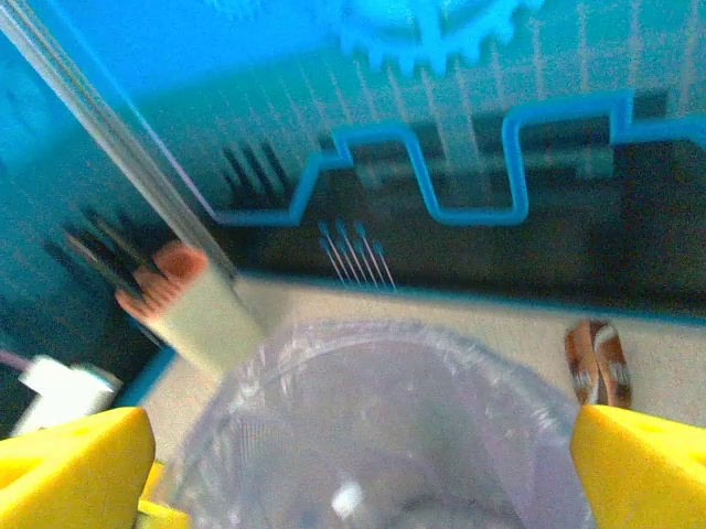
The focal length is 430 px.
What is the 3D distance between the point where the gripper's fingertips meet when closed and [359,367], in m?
0.218

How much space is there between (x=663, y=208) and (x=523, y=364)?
0.240 metres

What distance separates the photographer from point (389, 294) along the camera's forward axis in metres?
0.737

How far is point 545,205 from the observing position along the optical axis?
503 mm

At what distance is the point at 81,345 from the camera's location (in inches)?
29.69

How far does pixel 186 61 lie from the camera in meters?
0.588

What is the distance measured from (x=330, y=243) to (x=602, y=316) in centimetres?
42.5

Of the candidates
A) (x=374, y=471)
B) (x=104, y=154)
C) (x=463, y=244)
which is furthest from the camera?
(x=104, y=154)

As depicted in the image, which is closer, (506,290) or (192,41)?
(192,41)

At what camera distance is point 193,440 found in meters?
0.297

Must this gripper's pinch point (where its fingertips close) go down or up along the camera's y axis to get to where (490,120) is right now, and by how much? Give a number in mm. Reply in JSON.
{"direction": "up", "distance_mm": 193}

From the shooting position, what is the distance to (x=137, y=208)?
2.693 feet

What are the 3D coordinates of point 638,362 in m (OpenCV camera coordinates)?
(0.333, 0.110, 0.503)

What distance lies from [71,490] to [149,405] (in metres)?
0.802

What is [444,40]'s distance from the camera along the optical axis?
42.0cm

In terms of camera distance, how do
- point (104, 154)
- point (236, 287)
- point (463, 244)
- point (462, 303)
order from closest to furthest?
point (463, 244)
point (462, 303)
point (104, 154)
point (236, 287)

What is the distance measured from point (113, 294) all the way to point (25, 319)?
5.47 inches

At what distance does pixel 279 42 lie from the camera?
0.504 meters

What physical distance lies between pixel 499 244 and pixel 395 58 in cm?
27.1

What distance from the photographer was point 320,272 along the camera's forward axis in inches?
32.85

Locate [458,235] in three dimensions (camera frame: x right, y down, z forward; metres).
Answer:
(0.144, -0.047, 0.598)

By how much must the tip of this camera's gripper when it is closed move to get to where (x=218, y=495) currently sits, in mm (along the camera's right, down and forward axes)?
(-96, 123, 204)

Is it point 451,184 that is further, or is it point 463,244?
point 463,244

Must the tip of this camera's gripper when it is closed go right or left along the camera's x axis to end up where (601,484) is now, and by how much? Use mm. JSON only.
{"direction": "right", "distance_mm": 47}

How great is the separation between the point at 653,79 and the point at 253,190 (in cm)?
56.8

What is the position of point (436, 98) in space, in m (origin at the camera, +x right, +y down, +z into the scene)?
(0.089, -0.185, 0.468)

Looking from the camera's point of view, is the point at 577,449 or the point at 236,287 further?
the point at 236,287
